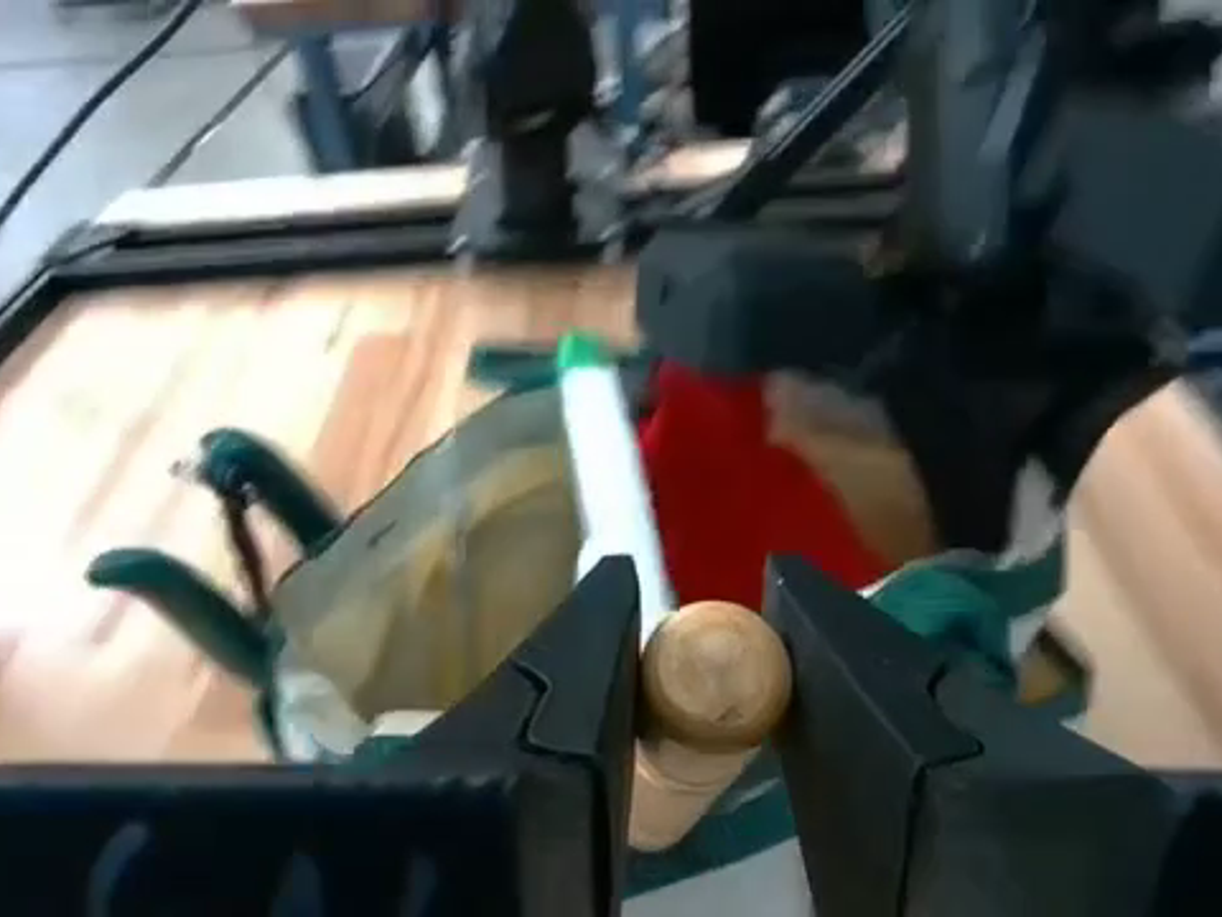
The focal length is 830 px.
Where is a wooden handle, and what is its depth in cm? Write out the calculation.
Position in the image: (716, 678)
Endpoints: (645, 723), (769, 732)
Apparent size = √((769 − 645)² + (732 − 723)²) = 124 px
Physical size ≈ 1.3 cm
Depth = focal length × physical size ÷ apparent size = 830 × 1.3 ÷ 124 = 8.7 cm
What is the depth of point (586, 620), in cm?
8.5
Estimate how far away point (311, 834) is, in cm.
3.5
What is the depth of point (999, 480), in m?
0.212
